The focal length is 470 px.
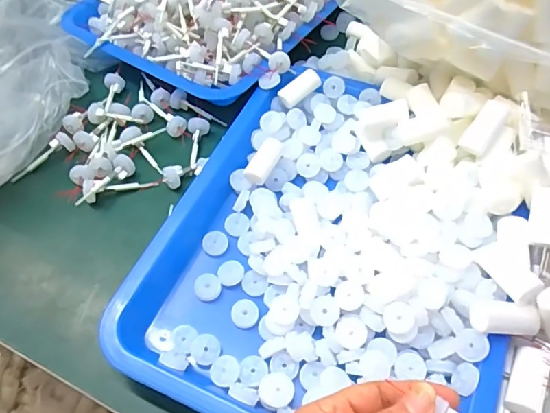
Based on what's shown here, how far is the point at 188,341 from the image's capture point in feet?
1.126

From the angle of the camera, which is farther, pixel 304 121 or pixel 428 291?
pixel 304 121

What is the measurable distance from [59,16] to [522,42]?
490 mm

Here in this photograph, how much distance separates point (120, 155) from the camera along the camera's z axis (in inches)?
17.33

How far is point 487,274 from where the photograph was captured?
0.322 meters

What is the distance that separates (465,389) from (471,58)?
245mm

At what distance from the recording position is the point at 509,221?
1.132 feet

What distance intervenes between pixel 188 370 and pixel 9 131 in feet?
0.863

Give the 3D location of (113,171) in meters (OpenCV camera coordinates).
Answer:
(-0.148, -0.032, 0.431)

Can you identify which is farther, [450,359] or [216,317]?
[216,317]

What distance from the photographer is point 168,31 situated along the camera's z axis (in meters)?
0.486

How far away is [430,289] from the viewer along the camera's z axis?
0.334 meters

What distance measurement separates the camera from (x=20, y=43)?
20.24 inches

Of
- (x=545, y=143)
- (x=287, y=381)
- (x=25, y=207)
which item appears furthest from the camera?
(x=25, y=207)

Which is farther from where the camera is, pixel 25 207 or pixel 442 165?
pixel 25 207

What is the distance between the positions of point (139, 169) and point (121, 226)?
6.1 cm

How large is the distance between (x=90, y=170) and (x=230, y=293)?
0.182 metres

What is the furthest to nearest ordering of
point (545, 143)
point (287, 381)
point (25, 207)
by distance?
point (25, 207), point (545, 143), point (287, 381)

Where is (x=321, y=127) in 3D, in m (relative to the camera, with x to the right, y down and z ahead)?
(0.046, -0.076, 0.458)

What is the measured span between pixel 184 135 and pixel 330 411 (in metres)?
0.301

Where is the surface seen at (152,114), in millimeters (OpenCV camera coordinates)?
(-124, -94, 480)

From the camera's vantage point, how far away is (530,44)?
0.344 m

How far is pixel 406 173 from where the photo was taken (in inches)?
15.28
